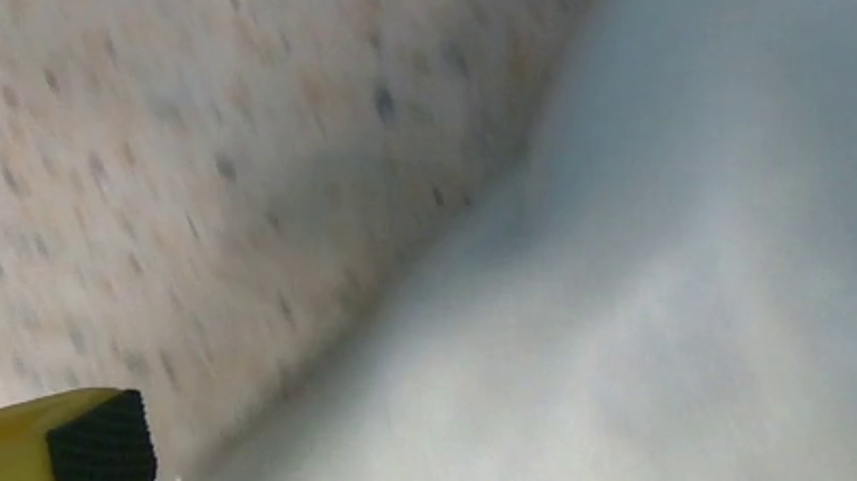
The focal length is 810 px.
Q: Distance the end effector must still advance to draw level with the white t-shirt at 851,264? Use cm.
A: 3.4 cm
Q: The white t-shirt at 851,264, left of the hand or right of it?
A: Right
